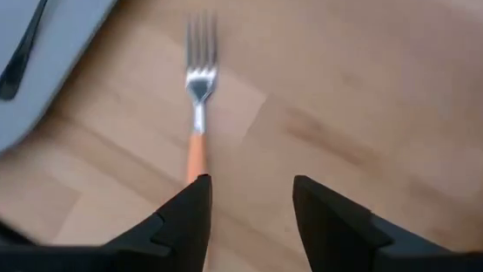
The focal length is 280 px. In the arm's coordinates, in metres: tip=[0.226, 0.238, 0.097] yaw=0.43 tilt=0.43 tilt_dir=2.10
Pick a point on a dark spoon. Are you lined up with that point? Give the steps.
Dark spoon: at (7, 85)
Going straight down, the gripper lands at: (249, 172)
Offset right in the picture ≈ -0.191 m
Offset up in the picture ≈ 0.066 m
Picture right, in the arm's axes = (cos(yaw), sin(yaw)) = (cos(0.43), sin(0.43)) = (0.909, 0.417)
Picture up, in the arm's axes = (-sin(yaw), cos(yaw)) = (-0.417, 0.909)
Move = offset right × picture right + offset up × picture up = -0.191 × (0.909, 0.417) + 0.066 × (-0.417, 0.909) = (-0.201, -0.020) m
New position = tip + move = (0.226, 0.238) + (-0.201, -0.020) = (0.025, 0.218) m
Distance to move = √((-0.201)² + (-0.020)²) = 0.202 m
Lined up (within 0.02 m)? 0.202 ≥ 0.02, so no
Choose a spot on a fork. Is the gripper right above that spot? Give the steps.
Fork: at (200, 25)
Going straight down, the gripper lands at: (249, 172)
Offset right in the picture ≈ -0.040 m
Offset up in the picture ≈ 0.117 m
Picture right, in the arm's axes = (cos(yaw), sin(yaw)) = (cos(0.43), sin(0.43)) = (0.909, 0.417)
Picture up, in the arm's axes = (-sin(yaw), cos(yaw)) = (-0.417, 0.909)
Move = offset right × picture right + offset up × picture up = -0.040 × (0.909, 0.417) + 0.117 × (-0.417, 0.909) = (-0.085, 0.090) m
New position = tip + move = (0.226, 0.238) + (-0.085, 0.090) = (0.141, 0.328) m
Distance to move = √((-0.085)² + 0.090²) = 0.124 m
Lined up (within 0.02 m)? 0.124 ≥ 0.02, so no
